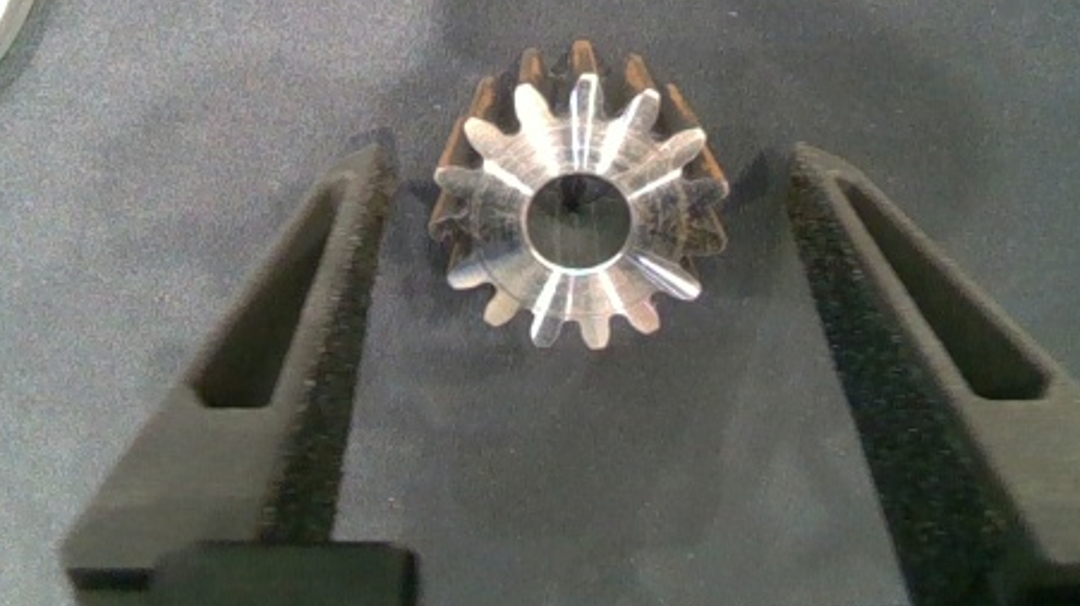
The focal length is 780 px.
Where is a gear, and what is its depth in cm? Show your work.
Position in the image: (575, 211)
Endpoints: (452, 140), (705, 253)
Apparent size = √((705 - 452)² + (253 - 140)²) = 277 px
Real size ≈ 4.1 cm
Depth = focal length × real size / apparent size = 780 × 4.1 / 277 = 11.5 cm
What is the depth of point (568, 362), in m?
0.15
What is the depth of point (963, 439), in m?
0.07
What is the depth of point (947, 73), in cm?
12.6
